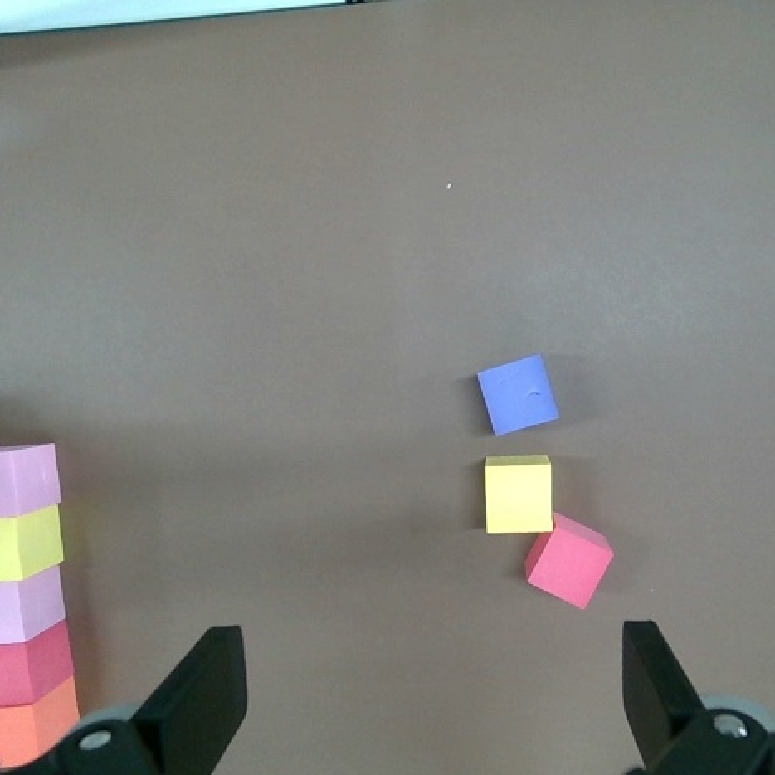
(1) Numbering the items starting from the image's left edge, which gets number 1, the yellow block seen at 515,480 or the purple block seen at 5,613? Format: JSON
Solution: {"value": "the purple block"}
(2) Rotate the picture so its left edge becomes the top. Is the purple block seen at 5,613 now below or above the pink block seen at 566,563? Format: JSON
Solution: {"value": "above"}
(3) If pixel rows were numbered from the bottom of the photo upward, which of the purple block seen at 5,613 or the yellow block seen at 515,480 would sit on a lower-numbered row? Format: JSON
Solution: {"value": "the purple block"}
